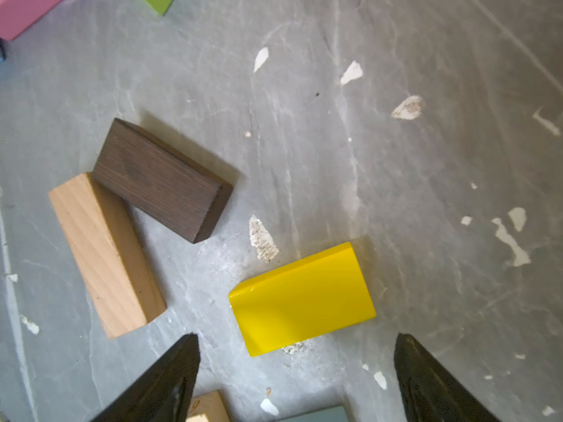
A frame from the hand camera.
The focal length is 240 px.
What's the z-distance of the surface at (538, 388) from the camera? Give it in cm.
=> roughly 10.3 cm
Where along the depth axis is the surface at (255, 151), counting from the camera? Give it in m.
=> roughly 0.116 m
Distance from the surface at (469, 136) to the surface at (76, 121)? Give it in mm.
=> roughly 193 mm
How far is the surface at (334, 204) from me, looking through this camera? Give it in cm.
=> roughly 11.2 cm
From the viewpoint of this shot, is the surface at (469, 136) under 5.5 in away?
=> yes
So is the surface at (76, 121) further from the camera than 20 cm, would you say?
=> no
